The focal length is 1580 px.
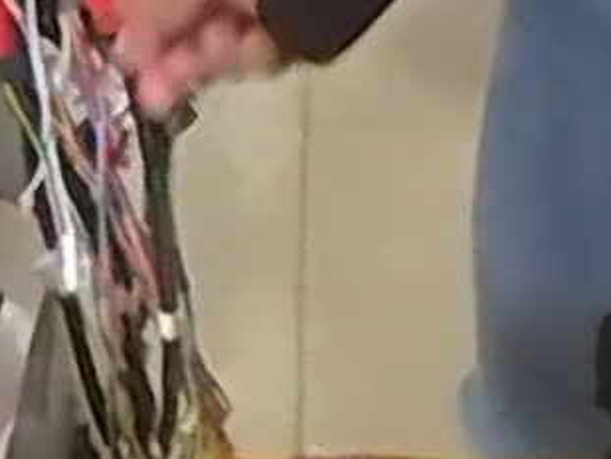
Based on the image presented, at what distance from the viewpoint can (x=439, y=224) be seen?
119.0 cm

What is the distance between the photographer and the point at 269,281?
115.1 cm

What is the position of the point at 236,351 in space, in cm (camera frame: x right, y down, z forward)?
(-5.0, 8.7, 113.3)

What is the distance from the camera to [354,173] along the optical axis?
1179mm

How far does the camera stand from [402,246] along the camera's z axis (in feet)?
3.859

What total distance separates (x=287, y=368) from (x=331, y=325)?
0.046 meters

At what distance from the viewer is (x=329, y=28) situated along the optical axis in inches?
18.37

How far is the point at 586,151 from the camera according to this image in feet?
1.696

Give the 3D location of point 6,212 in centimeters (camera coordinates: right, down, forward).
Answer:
(-15.4, -0.9, 80.5)

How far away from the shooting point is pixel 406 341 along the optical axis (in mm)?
1169

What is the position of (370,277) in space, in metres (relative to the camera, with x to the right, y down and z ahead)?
(0.047, 0.036, 1.173)

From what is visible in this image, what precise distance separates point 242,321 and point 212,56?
585mm

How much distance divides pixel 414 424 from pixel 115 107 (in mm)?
504

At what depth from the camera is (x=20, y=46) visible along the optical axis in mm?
665

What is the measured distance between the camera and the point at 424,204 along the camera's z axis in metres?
1.190

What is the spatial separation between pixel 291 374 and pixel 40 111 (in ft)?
1.615
